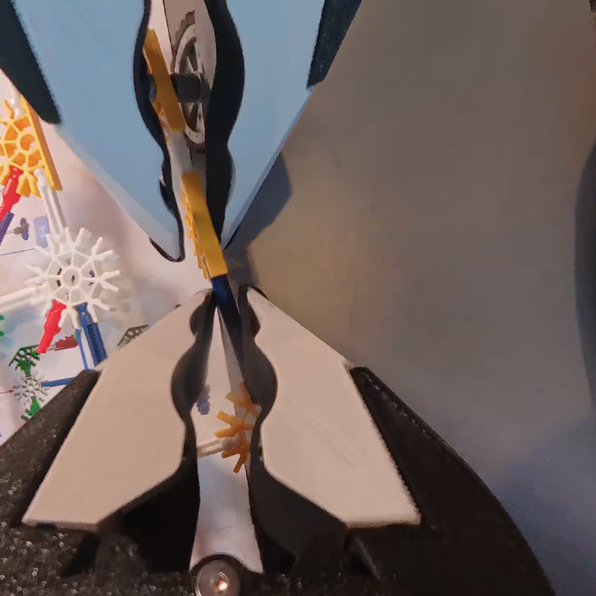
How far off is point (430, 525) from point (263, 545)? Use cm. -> The Euclidean distance from point (263, 545) to point (430, 525) measures 11.5 cm.
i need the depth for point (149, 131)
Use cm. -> The depth at point (149, 131) is 9.9 cm.
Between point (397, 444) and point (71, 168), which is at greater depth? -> From the camera's viewpoint, the farther of point (397, 444) and point (71, 168) is point (71, 168).
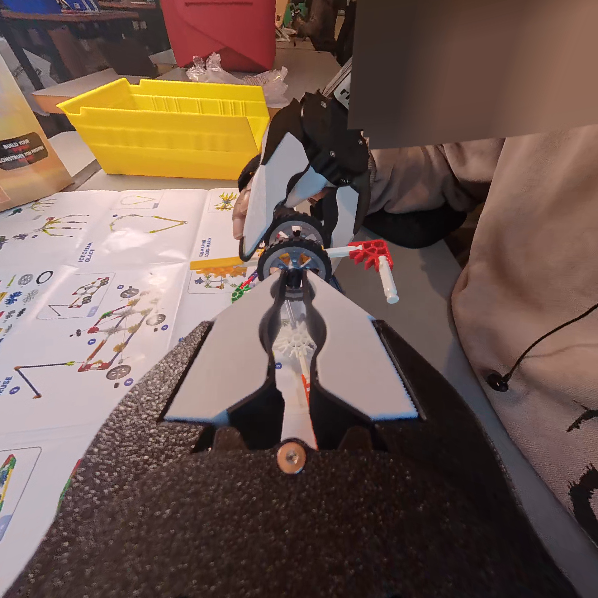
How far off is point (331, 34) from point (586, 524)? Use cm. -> The Euclidean distance from point (586, 524) to point (331, 34) measures 412.0 cm.
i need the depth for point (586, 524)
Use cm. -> The depth at point (586, 524) is 15.5 cm.
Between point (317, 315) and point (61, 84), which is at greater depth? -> From the camera's viewpoint, the farther of point (317, 315) and point (61, 84) is point (61, 84).
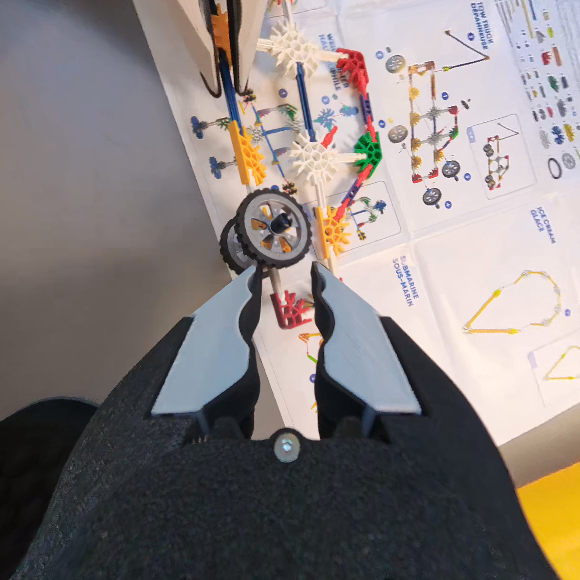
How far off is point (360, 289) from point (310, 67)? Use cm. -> The Euclidean distance from point (310, 67) to point (360, 289) measures 16.6 cm.
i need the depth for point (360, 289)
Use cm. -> The depth at point (360, 289) is 19.3 cm.
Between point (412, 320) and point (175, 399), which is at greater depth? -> From the camera's viewpoint, the farther of point (412, 320) and point (175, 399) is point (412, 320).
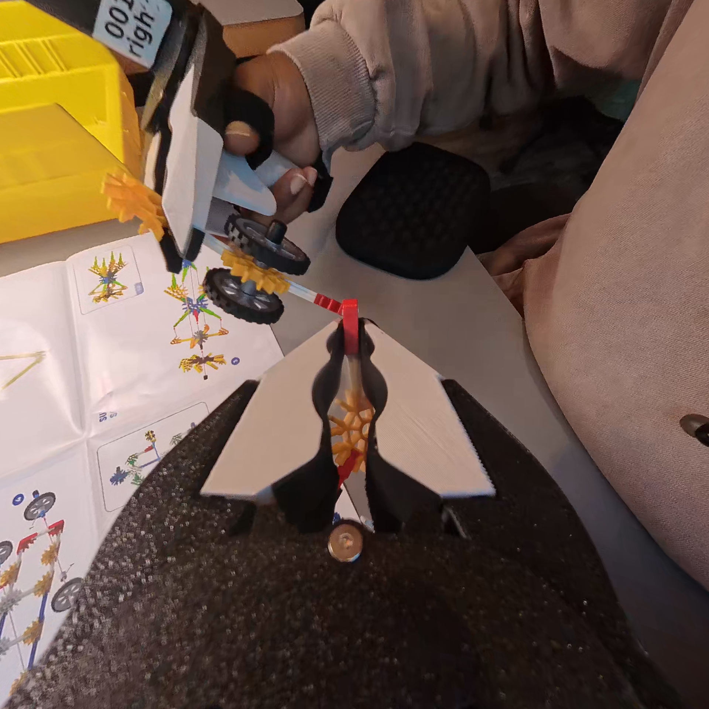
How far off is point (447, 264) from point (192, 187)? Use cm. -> The Euclidean distance from point (192, 187) to point (447, 264) measures 20.9 cm.
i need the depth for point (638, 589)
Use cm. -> The depth at point (638, 589) is 17.4 cm.
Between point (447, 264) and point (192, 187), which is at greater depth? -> From the camera's viewpoint, the farther of point (447, 264) and point (192, 187) is point (447, 264).
